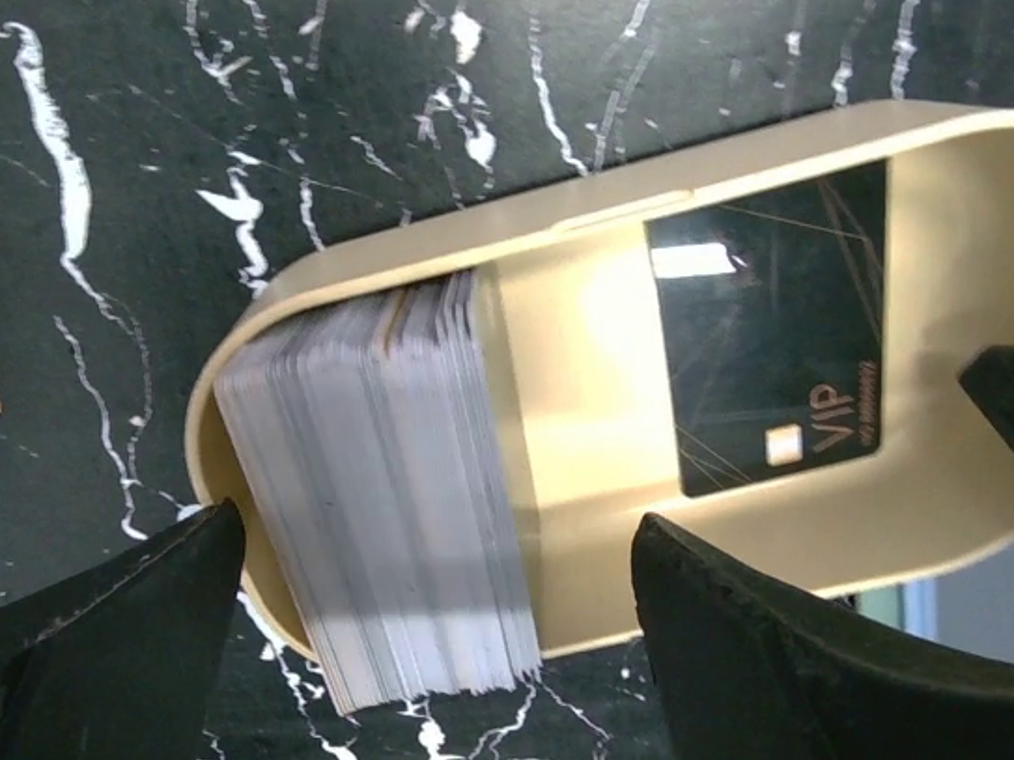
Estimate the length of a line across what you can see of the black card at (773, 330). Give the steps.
Physical span ≈ 5.2 cm
Edge pixels: (666, 345), (881, 316)
Apparent span = √((881 − 666)² + (345 − 316)²) = 217 px
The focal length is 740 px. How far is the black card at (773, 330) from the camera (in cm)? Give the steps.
Distance from the camera = focal length × physical span / apparent span = 740 × 5.2 / 217 = 17.7 cm
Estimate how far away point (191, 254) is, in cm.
17.1
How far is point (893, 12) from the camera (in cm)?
15.1
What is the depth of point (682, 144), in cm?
16.2
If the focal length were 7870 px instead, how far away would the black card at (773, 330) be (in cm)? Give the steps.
Distance from the camera = focal length × physical span / apparent span = 7870 × 5.2 / 217 = 188.6 cm
